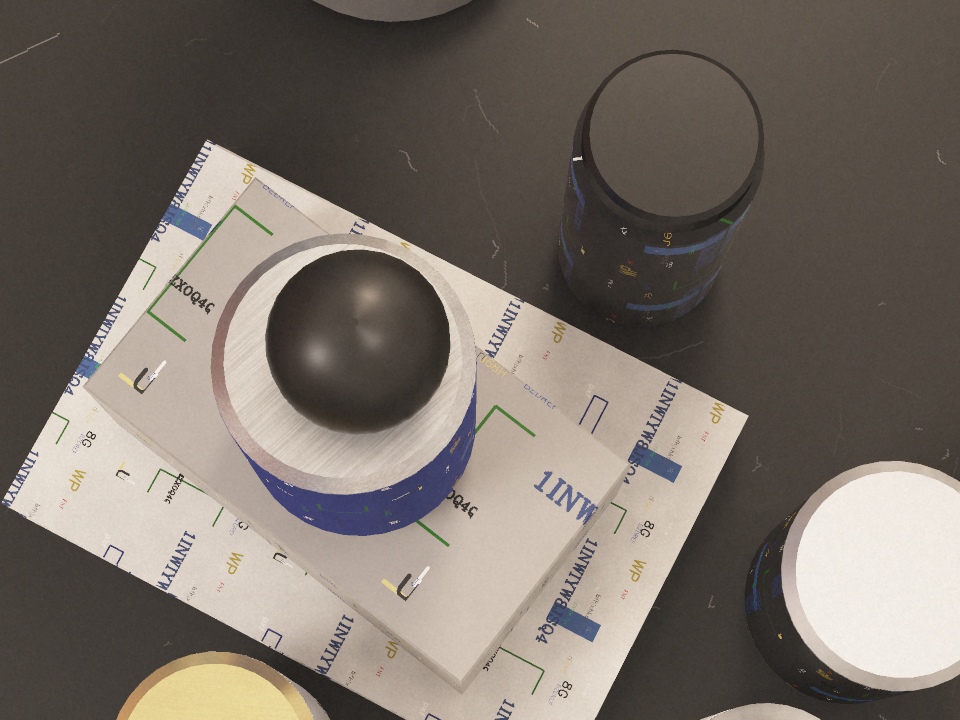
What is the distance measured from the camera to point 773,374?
85.6 centimetres

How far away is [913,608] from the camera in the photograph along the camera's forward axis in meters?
0.73

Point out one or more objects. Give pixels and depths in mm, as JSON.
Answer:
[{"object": "jar", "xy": [658, 186], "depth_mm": 711}]

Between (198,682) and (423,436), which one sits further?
(198,682)

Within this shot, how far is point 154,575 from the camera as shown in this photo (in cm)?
80.8

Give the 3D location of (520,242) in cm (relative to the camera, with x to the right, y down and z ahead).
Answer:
(1.5, -4.4, 86.5)

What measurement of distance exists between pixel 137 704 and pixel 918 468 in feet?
0.85

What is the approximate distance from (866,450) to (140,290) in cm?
27.3

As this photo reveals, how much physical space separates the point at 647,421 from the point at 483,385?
0.10 m

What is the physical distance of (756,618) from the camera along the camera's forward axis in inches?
31.79

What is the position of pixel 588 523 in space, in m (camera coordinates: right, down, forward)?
(0.036, 0.054, 0.758)

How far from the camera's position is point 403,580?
2.402 ft

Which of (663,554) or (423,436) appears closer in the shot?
(423,436)

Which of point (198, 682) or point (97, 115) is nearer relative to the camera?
point (198, 682)

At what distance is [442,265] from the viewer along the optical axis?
0.83 m

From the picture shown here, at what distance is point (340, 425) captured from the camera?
1.967ft

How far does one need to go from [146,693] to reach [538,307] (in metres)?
0.23

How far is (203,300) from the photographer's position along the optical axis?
0.75 metres
